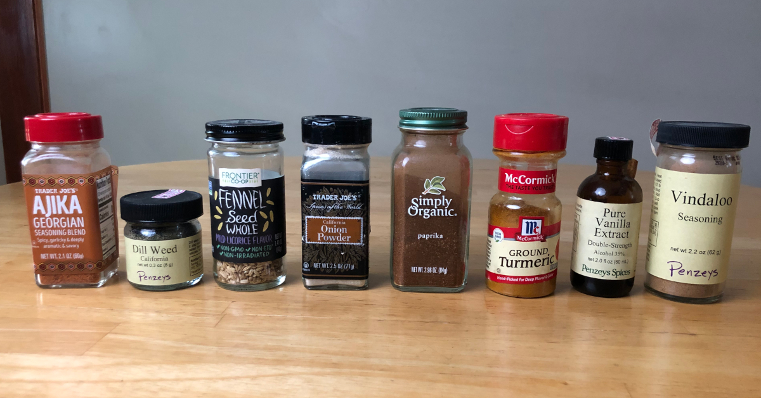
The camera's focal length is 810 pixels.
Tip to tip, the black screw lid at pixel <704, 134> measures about 2 in.
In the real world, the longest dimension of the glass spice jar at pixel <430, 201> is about 4 in.
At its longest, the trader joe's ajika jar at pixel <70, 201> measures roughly 4 in.
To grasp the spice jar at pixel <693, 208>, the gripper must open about 2 in.
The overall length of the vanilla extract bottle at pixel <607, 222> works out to 4 in.
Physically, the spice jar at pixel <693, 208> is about 4 in in length.
